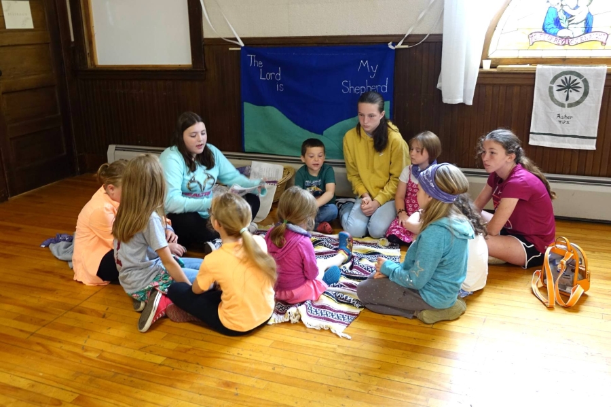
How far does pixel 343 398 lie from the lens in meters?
2.02

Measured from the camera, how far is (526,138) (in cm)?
375

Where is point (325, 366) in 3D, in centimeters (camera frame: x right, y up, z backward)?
(8, -65, -222)

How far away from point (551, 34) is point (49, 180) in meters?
4.08

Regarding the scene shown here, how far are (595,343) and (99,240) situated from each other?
2382mm

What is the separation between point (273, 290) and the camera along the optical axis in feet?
8.36

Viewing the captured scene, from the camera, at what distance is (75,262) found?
3.03m

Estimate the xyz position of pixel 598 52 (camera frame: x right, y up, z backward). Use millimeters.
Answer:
(1846, 950, -3520)

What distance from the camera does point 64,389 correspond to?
213 cm

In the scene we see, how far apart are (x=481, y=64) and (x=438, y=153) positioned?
857 millimetres

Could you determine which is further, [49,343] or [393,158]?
[393,158]

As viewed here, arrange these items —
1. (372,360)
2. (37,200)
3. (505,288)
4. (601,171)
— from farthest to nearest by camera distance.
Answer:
(37,200), (601,171), (505,288), (372,360)

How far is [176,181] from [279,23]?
1.56 m

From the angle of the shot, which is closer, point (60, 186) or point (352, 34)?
point (352, 34)

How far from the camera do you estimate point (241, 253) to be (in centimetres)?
230

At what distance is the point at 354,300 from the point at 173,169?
1.33 m

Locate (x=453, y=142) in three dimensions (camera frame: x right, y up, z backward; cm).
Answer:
(104, 43, -390)

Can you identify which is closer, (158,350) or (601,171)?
(158,350)

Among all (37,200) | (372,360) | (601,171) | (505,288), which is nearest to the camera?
(372,360)

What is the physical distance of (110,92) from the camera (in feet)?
15.9

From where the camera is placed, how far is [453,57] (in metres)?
3.54

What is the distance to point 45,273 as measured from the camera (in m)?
3.13

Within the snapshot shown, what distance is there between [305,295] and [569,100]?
86.0 inches
